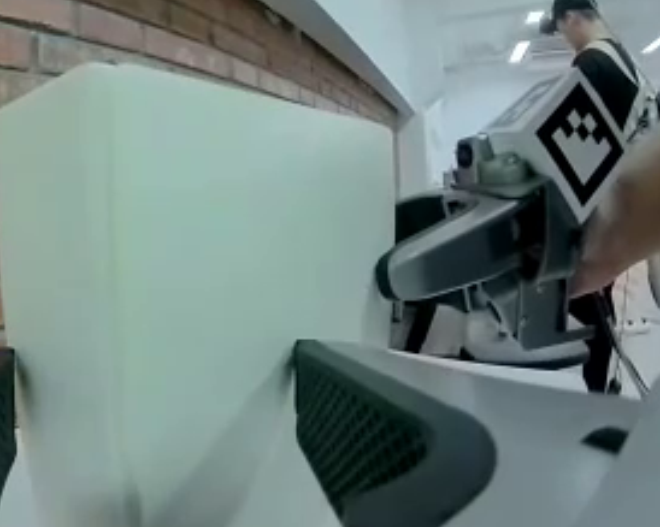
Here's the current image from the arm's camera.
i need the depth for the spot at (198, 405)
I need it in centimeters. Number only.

7.6

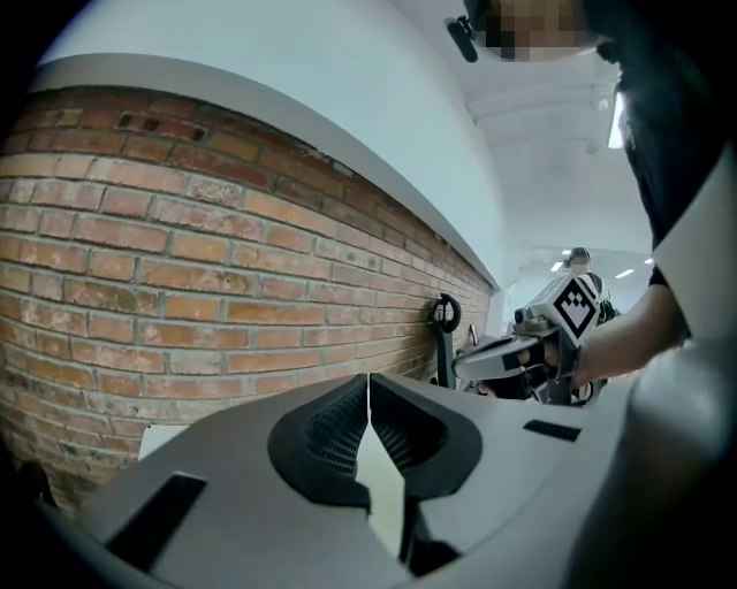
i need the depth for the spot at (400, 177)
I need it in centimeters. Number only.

42.2

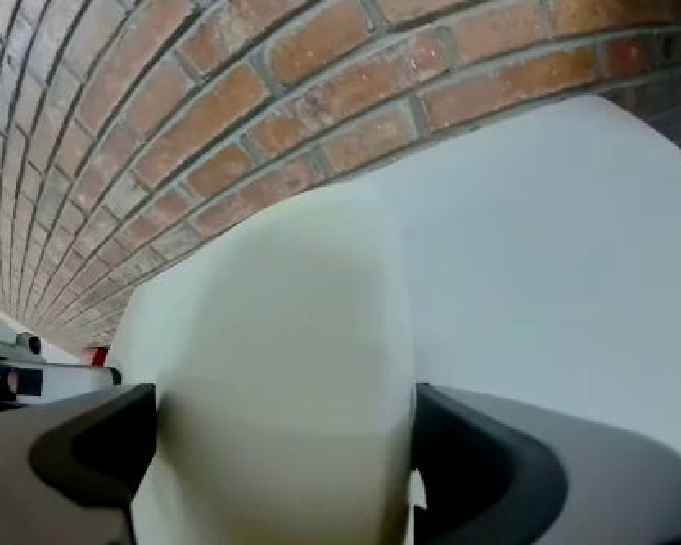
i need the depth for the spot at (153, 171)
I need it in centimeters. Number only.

27.0

